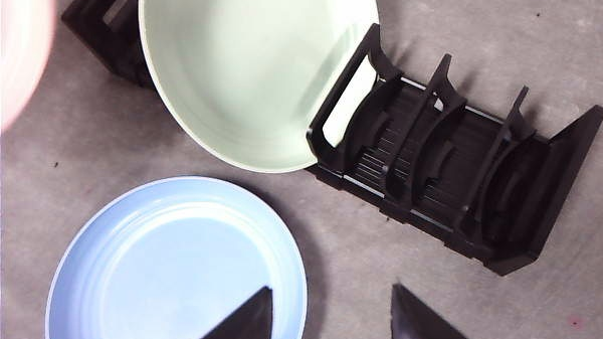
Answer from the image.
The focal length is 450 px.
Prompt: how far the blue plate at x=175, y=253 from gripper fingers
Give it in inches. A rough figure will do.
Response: 11 inches

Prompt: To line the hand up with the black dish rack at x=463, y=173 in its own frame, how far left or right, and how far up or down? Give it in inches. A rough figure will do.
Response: right by 4 inches and down by 2 inches

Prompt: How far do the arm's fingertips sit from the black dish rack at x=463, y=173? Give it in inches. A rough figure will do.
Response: 11 inches

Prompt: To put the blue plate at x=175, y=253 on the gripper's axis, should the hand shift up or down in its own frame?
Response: down

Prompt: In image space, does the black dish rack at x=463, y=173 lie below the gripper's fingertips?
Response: no

